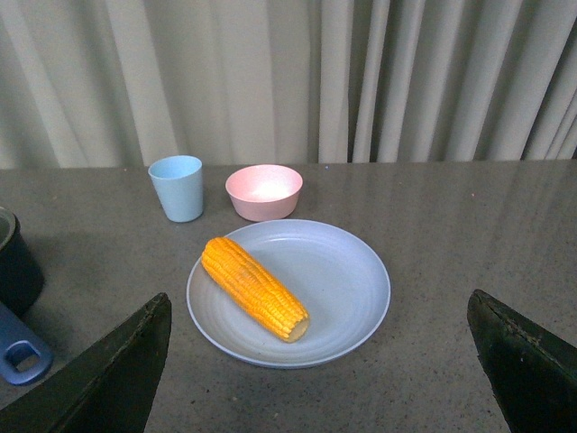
the plate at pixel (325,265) sideways correction - right: 3.8 cm
the corn lateral side vs the fingertips - left
